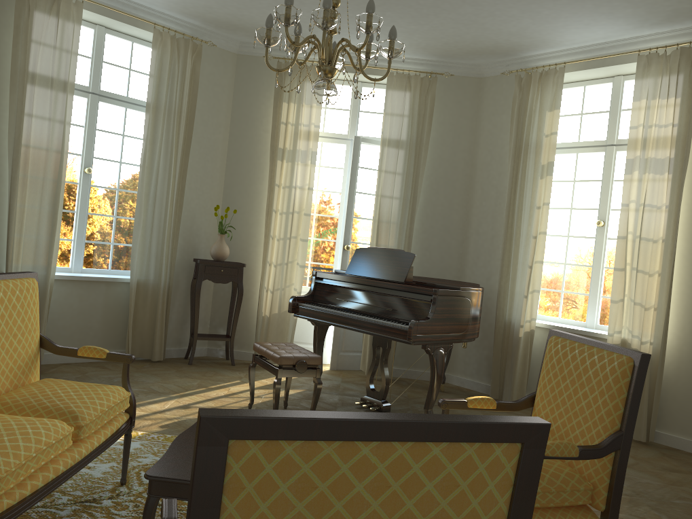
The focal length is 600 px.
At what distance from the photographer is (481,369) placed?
21.6 feet

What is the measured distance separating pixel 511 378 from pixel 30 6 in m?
5.64

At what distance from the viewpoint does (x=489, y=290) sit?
6.57 m

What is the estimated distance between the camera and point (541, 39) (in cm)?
580

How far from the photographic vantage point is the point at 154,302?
20.6 ft

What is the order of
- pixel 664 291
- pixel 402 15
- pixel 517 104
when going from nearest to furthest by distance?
pixel 664 291 → pixel 402 15 → pixel 517 104

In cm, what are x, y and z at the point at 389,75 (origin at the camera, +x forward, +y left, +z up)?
(669, -48, 204)

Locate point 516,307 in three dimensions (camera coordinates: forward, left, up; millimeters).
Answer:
(6138, -1738, -488)

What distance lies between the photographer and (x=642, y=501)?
3.80m

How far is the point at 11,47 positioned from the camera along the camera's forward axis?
210 inches

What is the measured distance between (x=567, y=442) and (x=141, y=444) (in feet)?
8.79

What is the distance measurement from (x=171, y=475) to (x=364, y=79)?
575 centimetres

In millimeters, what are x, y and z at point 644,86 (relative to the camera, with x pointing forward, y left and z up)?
(5378, -2669, 1544)

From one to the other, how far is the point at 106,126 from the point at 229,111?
135 cm

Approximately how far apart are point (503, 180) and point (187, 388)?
3.89 metres

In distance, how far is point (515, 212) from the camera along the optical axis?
6242 millimetres

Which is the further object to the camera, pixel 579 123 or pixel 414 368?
pixel 414 368

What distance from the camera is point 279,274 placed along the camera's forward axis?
675 cm

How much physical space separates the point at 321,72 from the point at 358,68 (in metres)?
0.44

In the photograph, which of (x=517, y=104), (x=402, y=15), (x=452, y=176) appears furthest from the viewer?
(x=452, y=176)

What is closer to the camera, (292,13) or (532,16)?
(292,13)

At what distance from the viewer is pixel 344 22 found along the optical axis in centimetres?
589

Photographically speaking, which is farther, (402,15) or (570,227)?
(570,227)
